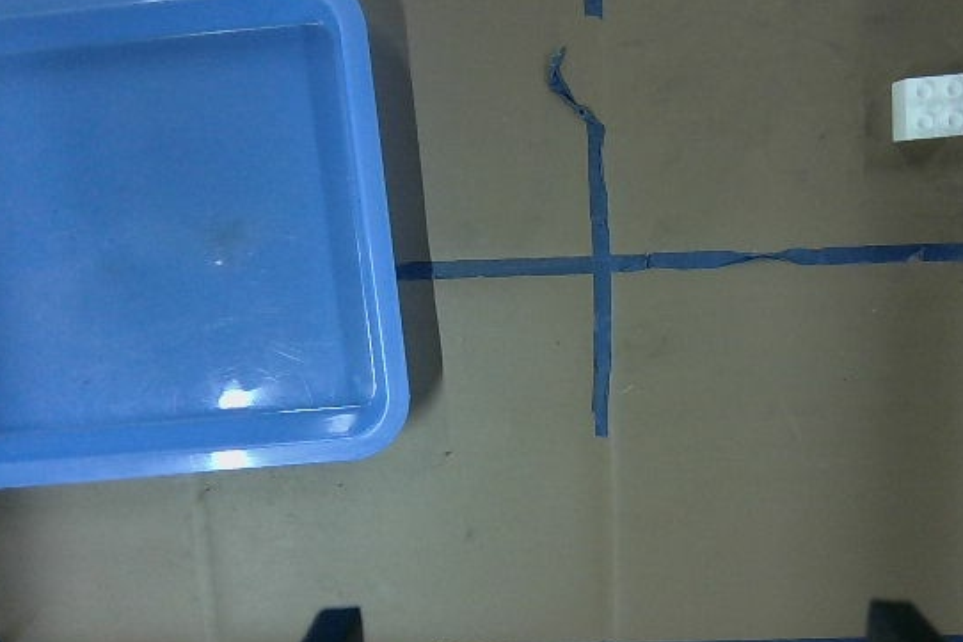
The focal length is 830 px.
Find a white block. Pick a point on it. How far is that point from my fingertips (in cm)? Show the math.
Where the fingertips would meet: pixel (609, 621), depth: about 16.0 cm
White block: pixel (930, 105), depth: about 43.2 cm
Ahead = object depth - fingertip depth = 43.2 - 16.0 = 27.2 cm
Right of the fingertips: about 18.8 cm
Down from the fingertips: about -17.2 cm
Distance = sqrt(ahead^2 + right^2 + down^2) = sqrt(27.2^2 + 18.8^2 + (-17.2)^2) = 37.3 cm
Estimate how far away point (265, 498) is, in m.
0.500
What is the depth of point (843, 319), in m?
0.472
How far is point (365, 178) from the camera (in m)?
0.436
